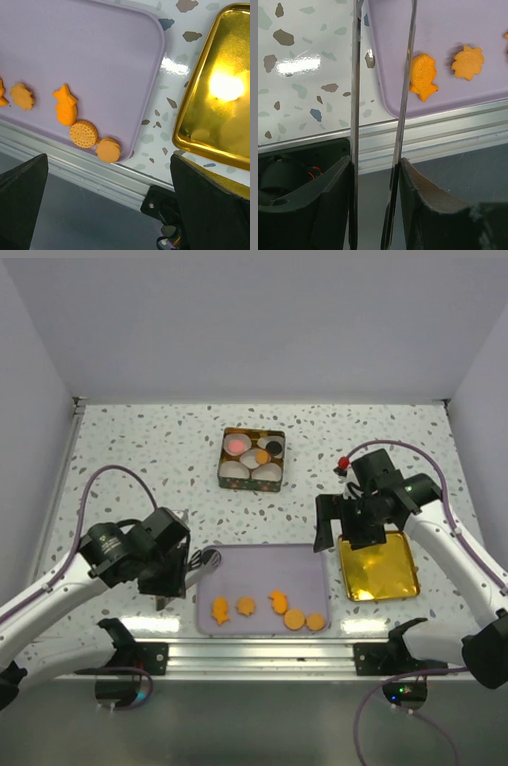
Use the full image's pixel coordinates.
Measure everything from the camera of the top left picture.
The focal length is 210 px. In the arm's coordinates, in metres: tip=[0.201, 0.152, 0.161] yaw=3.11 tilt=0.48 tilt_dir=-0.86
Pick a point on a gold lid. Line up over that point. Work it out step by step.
Gold lid: at (236, 108)
Going straight down, the gripper lands at: (148, 90)
Gap right in the image ~ 0.104 m
Gap up in the image ~ -0.011 m
Image right, in the arm's axes = (cos(yaw), sin(yaw)) = (cos(3.11), sin(3.11)) = (-1.000, 0.032)
Image up, in the arm's axes = (-sin(yaw), cos(yaw)) = (-0.032, -1.000)
Move = gap right * image right + gap up * image up = 0.104 * (-1.000, 0.032) + (-0.011) * (-0.032, -1.000) = (-0.104, 0.014) m
Target = tip + move = (0.201, 0.152) + (-0.104, 0.014) = (0.097, 0.166) m
Length of the move = sqrt((-0.104)**2 + 0.014**2) = 0.105 m
Lined up to begin with (within 0.02 m)? 0.105 >= 0.02, so no
